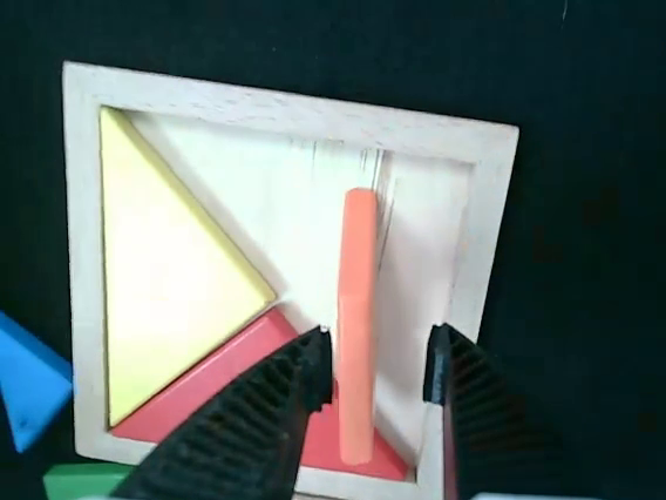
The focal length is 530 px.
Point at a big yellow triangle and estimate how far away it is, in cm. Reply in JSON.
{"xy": [164, 282], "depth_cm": 15.9}
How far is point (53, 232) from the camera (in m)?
0.163
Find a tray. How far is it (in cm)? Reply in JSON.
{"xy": [293, 110], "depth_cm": 14.3}
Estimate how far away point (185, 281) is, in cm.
15.8
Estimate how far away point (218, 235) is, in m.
0.156
